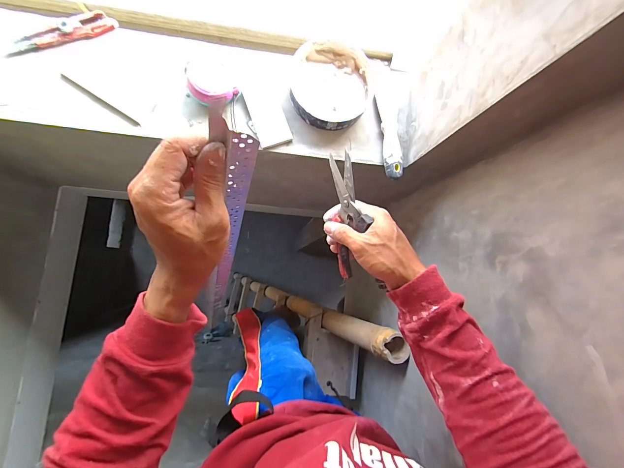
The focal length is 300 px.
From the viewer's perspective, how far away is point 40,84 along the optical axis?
492 millimetres

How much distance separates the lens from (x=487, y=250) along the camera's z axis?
44.7 cm

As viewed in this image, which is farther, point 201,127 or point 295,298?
point 295,298

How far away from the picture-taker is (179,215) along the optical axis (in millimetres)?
216

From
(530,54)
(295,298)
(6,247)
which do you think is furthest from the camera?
(295,298)

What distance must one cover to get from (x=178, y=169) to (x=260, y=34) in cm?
75.0

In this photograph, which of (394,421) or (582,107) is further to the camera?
(394,421)

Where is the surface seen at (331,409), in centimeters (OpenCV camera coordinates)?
(2.9, 25.3, 43.7)

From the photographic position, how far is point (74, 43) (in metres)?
0.507

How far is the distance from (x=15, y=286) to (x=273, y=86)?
0.946m

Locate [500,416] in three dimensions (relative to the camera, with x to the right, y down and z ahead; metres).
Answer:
(0.172, 0.167, 0.276)

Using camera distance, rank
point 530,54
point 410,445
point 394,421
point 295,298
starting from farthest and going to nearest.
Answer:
point 295,298
point 394,421
point 410,445
point 530,54

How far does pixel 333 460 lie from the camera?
0.865 feet

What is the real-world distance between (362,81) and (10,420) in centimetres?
133.1

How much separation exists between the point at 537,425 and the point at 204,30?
963 millimetres

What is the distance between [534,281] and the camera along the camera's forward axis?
36.1cm

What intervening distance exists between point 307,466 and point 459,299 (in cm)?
21.3

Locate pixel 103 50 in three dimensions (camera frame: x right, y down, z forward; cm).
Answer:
(-35.5, -31.3, 51.5)

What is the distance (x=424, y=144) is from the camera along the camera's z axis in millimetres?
498

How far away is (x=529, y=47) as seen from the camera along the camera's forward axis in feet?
0.977

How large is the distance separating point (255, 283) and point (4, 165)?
1.596 m

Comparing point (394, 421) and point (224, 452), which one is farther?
point (394, 421)

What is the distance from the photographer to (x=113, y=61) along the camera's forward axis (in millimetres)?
515
